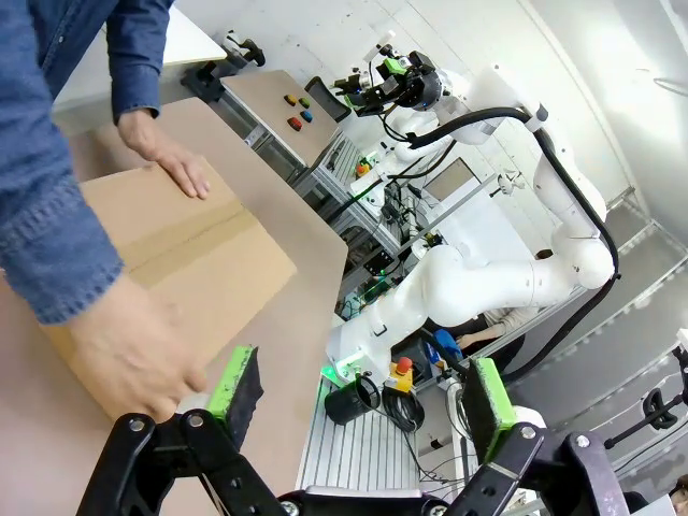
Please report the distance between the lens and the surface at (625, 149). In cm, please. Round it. Close to 325 cm.
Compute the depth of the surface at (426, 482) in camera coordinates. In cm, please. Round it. It's roughly 69 cm from the lens.
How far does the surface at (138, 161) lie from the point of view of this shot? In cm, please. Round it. Looks like 68 cm.
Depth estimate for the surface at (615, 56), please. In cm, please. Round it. Close to 228 cm.
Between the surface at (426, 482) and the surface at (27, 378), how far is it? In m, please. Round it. Approximately 0.69 m.
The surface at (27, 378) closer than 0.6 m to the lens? Yes.
